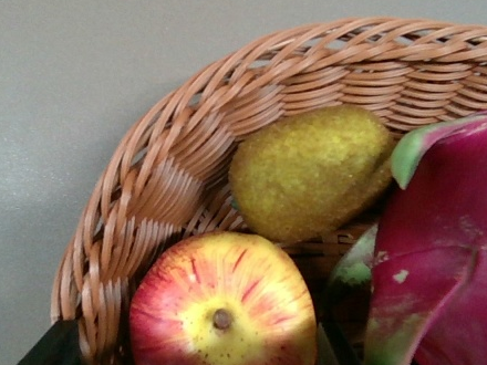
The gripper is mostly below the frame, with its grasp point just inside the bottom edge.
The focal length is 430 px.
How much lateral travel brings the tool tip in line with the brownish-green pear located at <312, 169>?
4.1cm right.
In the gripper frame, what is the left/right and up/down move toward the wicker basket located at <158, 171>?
1.4cm left, 6.8cm up.
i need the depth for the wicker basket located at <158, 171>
15.6cm.
